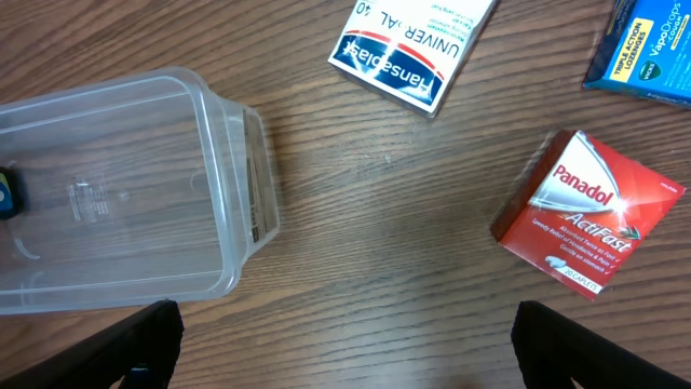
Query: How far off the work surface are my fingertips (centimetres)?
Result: Roughly 18.6 cm.
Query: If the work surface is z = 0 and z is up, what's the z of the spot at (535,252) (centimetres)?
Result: Roughly 3.2 cm.
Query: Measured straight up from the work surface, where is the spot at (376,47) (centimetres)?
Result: Roughly 3.7 cm.
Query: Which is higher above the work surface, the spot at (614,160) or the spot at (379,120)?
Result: The spot at (614,160).
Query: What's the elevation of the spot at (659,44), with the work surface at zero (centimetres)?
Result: Roughly 3.0 cm.
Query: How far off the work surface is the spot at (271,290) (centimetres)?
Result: Roughly 0.0 cm.
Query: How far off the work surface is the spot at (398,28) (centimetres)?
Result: Roughly 3.7 cm.
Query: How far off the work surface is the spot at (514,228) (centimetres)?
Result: Roughly 3.1 cm.
